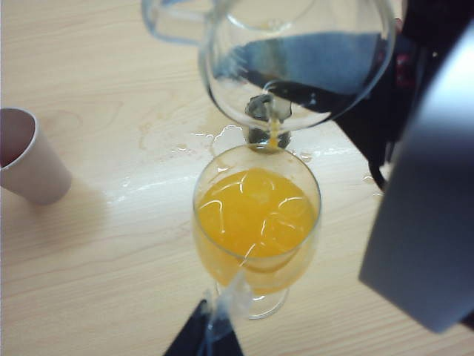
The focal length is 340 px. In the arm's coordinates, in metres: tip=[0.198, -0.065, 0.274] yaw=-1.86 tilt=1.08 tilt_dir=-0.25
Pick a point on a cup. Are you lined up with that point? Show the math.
Cup: at (33, 172)
Going straight down, the gripper lands: below the image
Error right in the image ≈ -0.210 m
Error up in the image ≈ 0.161 m
Image right, in the arm's axes = (cos(yaw), sin(yaw)) = (cos(-1.86), sin(-1.86)) = (-0.285, -0.958)
Image up, in the arm's axes = (-sin(yaw), cos(yaw)) = (0.958, -0.285)
Move = error right × image right + error up × image up = -0.210 × (-0.285, -0.958) + 0.161 × (0.958, -0.285) = (0.214, 0.155) m
Target = tip + move = (0.198, -0.065) + (0.214, 0.155) = (0.412, 0.090) m
Distance to move = √(0.214² + 0.155²) = 0.264 m
Lined up (within 0.02 m)? 0.264 ≥ 0.02, so no
